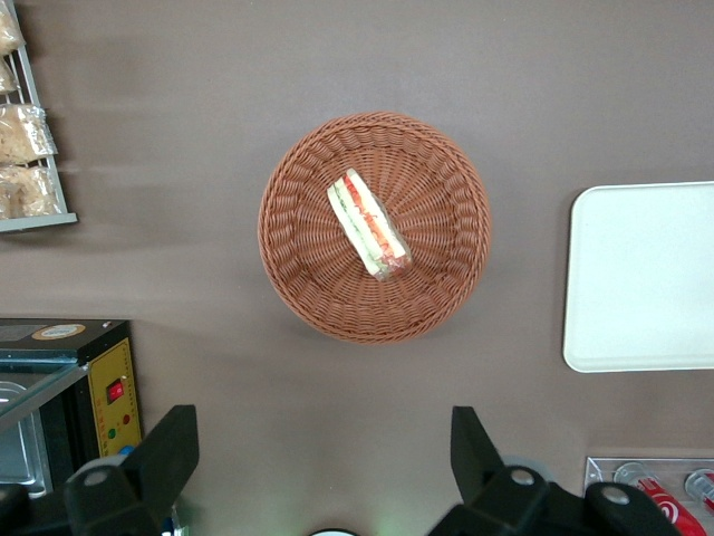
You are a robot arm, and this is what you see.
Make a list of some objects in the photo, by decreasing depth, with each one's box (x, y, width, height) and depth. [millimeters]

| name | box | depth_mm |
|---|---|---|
| white tray | [563, 182, 151, 190] | 603 |
| brown wicker basket | [259, 112, 232, 232] | 574 |
| bagged bread | [0, 166, 60, 51] | 563 |
| gray wire rack | [0, 0, 77, 232] | 561 |
| bagged bread | [0, 180, 22, 40] | 558 |
| black and yellow machine | [0, 318, 142, 179] | 526 |
| wrapped sandwich | [327, 169, 85, 112] | 481 |

